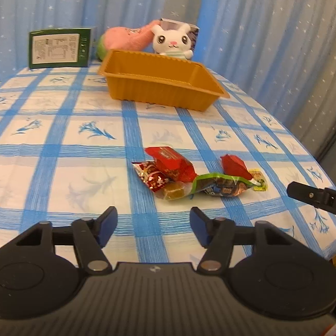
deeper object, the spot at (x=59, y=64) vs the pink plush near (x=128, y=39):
The pink plush near (x=128, y=39).
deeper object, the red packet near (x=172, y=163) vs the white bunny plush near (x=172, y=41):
The white bunny plush.
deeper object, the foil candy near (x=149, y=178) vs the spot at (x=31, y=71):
The spot at (x=31, y=71).
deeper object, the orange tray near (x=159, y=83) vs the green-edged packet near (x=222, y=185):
The orange tray.
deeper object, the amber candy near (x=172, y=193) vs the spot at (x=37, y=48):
The spot at (x=37, y=48).
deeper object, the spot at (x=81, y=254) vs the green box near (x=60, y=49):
The green box near (x=60, y=49).
